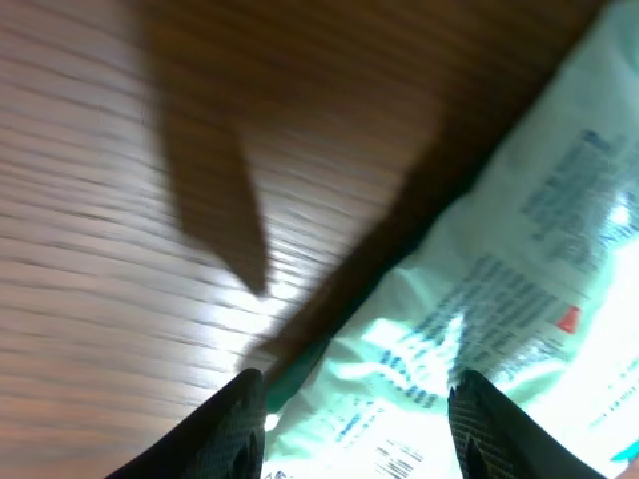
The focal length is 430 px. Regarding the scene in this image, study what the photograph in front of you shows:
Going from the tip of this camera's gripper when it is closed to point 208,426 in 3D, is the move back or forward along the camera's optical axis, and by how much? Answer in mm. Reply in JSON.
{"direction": "back", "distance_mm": 26}

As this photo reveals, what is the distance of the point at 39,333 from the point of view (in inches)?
4.29

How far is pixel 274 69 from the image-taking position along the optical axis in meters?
0.085

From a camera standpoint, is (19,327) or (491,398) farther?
(19,327)

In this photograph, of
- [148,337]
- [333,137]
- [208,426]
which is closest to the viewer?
[208,426]

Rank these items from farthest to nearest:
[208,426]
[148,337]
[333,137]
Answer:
[148,337] → [333,137] → [208,426]

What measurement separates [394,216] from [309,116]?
3.1 cm

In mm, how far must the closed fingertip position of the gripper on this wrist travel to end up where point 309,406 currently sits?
15

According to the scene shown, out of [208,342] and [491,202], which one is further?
[208,342]

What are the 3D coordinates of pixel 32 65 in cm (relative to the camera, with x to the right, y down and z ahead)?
(-5.1, -3.1, 8.1)

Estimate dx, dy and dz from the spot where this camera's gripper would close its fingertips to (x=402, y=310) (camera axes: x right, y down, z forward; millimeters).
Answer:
(11, -18, -2)

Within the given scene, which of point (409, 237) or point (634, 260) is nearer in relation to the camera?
point (634, 260)

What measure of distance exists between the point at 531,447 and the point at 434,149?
62 mm

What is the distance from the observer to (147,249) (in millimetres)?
100

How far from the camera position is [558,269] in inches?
3.35

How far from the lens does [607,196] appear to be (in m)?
0.082

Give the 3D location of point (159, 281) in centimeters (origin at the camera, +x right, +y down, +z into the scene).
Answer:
(-3.7, 1.0, 10.5)

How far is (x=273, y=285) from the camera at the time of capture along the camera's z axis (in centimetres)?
10.8

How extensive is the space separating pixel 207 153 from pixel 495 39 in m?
0.063

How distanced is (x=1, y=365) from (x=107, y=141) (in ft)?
0.218

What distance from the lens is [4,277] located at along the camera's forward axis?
0.332 ft

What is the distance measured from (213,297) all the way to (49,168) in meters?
0.044

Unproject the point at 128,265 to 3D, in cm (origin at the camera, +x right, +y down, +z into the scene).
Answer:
(-4.3, 0.6, 10.2)

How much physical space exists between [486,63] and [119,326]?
0.342 feet

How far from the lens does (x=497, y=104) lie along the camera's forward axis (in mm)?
91

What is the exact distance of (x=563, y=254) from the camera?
0.277 feet

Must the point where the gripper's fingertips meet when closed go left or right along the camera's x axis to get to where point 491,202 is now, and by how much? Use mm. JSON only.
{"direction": "right", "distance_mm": 29}
